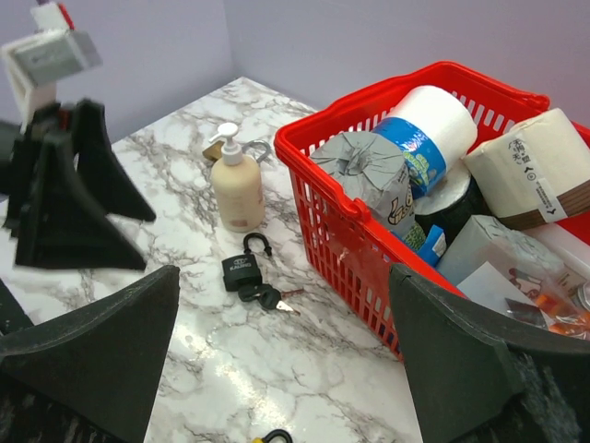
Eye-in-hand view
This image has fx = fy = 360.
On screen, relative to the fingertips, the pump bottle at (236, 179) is higher.
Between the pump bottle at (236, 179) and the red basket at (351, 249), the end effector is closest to the red basket.
